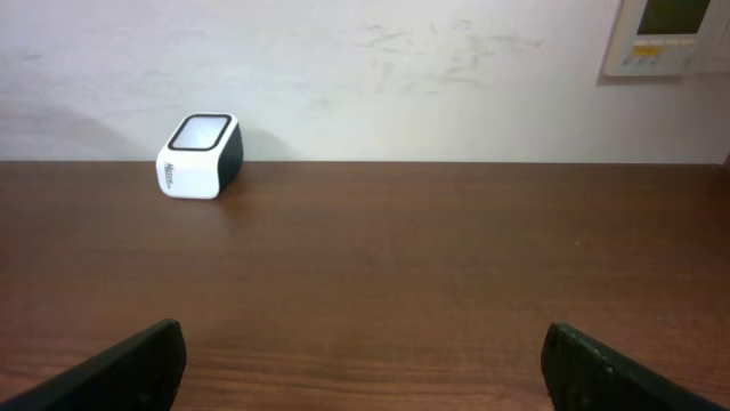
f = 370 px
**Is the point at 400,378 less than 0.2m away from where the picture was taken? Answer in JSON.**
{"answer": false}

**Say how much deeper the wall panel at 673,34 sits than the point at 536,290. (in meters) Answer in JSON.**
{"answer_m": 0.161}

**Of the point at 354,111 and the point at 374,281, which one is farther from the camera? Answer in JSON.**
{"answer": "point at 354,111"}

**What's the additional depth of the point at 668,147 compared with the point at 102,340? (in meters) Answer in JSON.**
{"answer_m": 0.294}

